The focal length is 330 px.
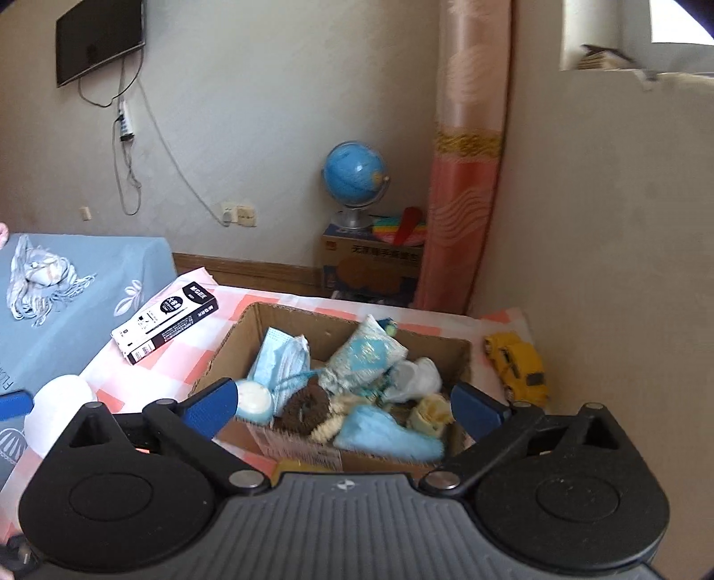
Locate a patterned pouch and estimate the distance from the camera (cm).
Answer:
(366, 353), 27.6 cm

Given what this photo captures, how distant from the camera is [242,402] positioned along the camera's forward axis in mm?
258

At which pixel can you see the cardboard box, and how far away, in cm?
[338, 455], 22.5 cm

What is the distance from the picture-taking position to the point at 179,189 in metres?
1.302

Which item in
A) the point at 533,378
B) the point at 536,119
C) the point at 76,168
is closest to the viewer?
the point at 533,378

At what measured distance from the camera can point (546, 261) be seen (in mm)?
394

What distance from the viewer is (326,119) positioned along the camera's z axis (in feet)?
3.376

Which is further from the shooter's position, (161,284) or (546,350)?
(161,284)

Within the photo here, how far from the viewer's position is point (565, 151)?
33.0 cm

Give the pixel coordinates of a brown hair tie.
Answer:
(308, 404)

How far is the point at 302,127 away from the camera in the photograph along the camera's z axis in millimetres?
1061

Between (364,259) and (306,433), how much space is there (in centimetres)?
82.7

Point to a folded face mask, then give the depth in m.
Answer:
[281,353], 0.320 m

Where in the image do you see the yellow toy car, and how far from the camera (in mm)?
(518, 362), 323 mm

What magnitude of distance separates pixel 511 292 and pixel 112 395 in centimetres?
63.0

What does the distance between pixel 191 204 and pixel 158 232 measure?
0.296m

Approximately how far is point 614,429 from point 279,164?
4.200 ft

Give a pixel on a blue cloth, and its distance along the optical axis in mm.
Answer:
[384, 431], 245 mm

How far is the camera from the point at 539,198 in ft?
1.418

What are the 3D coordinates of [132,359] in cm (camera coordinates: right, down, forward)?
(-27.1, 6.8, 36.1)

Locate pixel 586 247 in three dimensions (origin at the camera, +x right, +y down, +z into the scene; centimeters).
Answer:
(25.8, -6.3, 28.4)

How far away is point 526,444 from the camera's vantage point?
6.9 cm

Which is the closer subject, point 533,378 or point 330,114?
point 533,378
